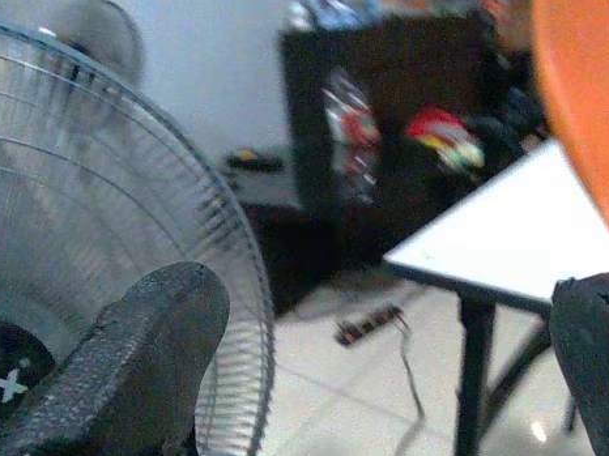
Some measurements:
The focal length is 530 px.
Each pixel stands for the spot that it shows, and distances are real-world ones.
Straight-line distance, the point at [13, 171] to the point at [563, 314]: 23.5 cm.
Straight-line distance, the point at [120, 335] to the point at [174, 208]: 21.9 cm.
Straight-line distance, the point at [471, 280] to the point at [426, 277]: 4.4 cm.
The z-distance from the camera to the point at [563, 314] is 9.0 cm.
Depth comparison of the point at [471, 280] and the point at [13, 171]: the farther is the point at [471, 280].
